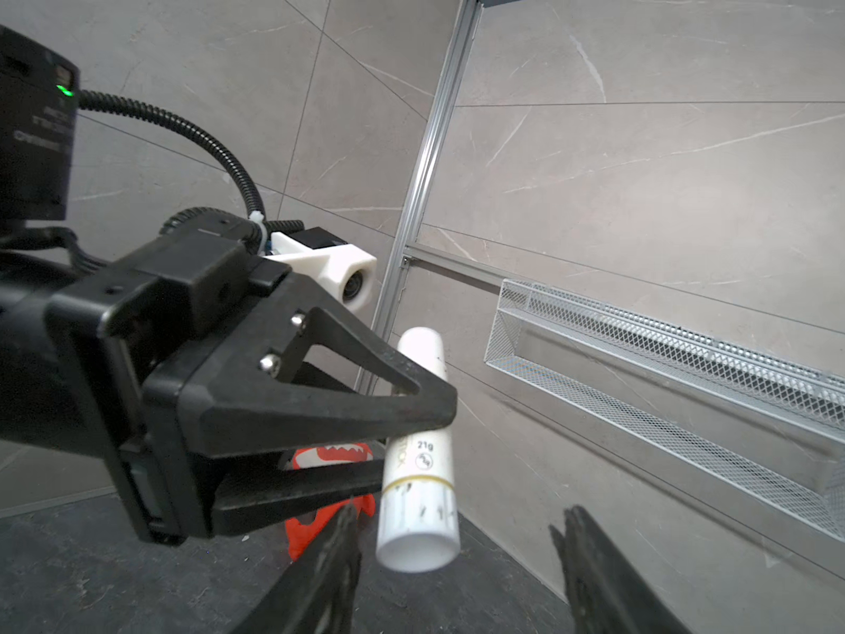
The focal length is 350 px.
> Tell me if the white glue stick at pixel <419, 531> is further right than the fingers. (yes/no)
no
